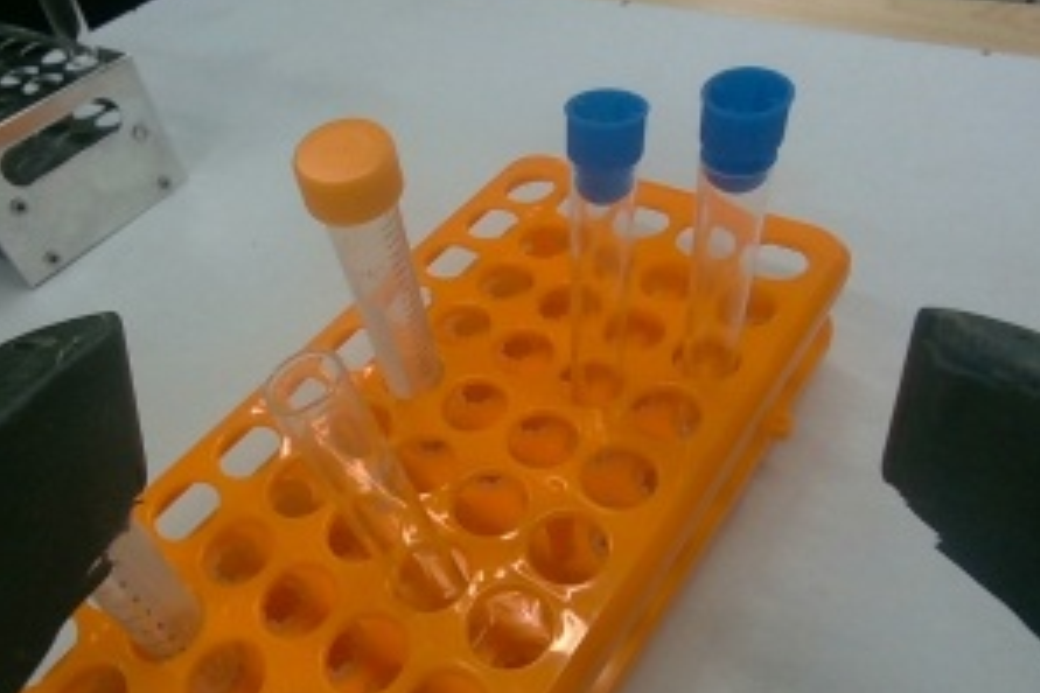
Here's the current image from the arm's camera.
The orange-capped tube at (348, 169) sits toward which compass direction, east or west, if this photo was taken with the camera level and looking south? east
In a per-half count of items, which half's total, left or right, does the orange-capped tube add to? left
